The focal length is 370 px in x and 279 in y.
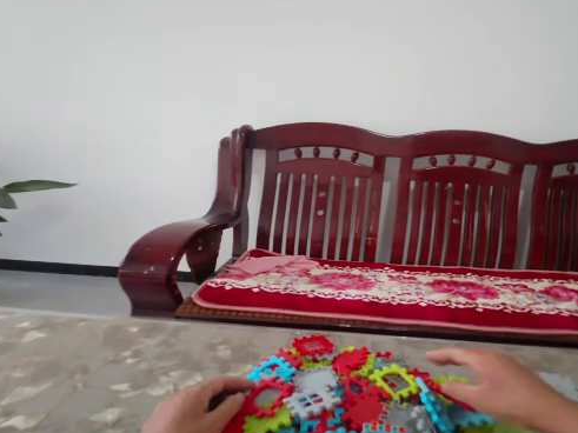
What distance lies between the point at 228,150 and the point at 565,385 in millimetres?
1236

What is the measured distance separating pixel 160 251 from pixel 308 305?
1.283ft

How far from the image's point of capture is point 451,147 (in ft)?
4.18

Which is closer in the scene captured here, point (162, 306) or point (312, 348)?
point (312, 348)

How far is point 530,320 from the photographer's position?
2.671 ft

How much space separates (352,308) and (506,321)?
0.37m

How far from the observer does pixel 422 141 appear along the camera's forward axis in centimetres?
127.8

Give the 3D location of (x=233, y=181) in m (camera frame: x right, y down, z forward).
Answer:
(-0.195, -0.169, 1.381)

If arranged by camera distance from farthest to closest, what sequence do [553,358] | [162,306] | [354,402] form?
[162,306]
[553,358]
[354,402]

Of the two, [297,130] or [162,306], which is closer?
[162,306]

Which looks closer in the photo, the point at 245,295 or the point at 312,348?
the point at 312,348

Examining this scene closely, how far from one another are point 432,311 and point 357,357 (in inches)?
18.32

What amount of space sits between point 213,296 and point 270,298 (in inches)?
5.70

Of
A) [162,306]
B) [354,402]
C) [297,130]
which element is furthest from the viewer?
[297,130]

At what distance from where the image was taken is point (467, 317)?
2.751 feet

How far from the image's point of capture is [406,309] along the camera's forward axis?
88.3 cm

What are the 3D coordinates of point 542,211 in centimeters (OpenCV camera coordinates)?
(93.0, -2.5, 124.6)

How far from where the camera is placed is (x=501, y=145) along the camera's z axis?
4.110 feet

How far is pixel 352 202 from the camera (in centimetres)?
134.9

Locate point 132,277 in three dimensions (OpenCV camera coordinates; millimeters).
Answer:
(-354, 188, 912)

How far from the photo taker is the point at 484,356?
13.51 inches

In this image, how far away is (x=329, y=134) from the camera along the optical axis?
1332mm

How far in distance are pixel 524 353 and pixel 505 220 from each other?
914 millimetres
